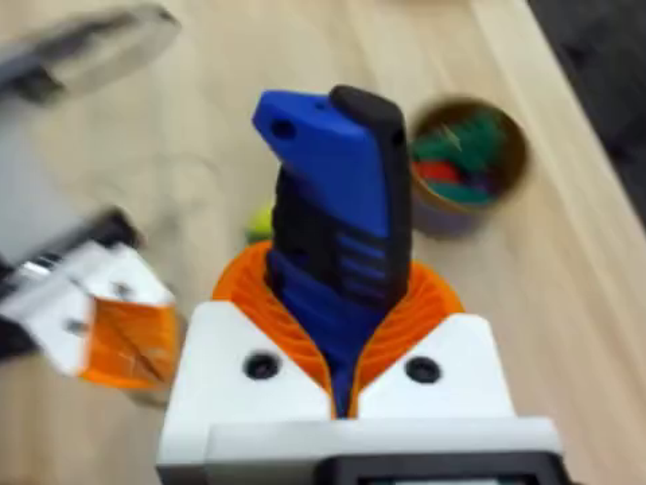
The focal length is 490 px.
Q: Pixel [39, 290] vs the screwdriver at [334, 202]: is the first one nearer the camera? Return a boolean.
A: False
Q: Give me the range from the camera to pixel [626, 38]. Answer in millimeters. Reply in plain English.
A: The range from the camera to pixel [626, 38] is 1864 mm.
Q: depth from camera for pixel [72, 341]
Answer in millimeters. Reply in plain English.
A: The range from the camera to pixel [72, 341] is 332 mm.
